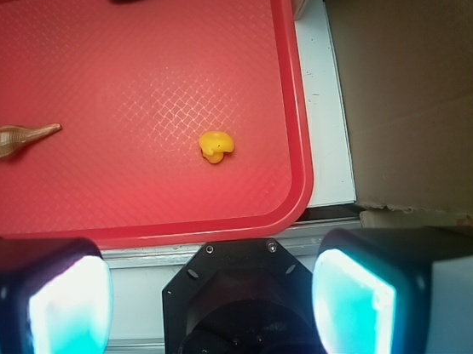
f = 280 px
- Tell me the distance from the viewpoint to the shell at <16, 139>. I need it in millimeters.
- About 286 mm.
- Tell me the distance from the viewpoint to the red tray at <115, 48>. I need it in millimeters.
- About 307 mm.
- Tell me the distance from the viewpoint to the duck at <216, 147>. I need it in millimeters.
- About 281 mm.
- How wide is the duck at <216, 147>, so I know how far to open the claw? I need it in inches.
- About 1.4 in.
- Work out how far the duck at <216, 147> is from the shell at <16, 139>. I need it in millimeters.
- About 209 mm.
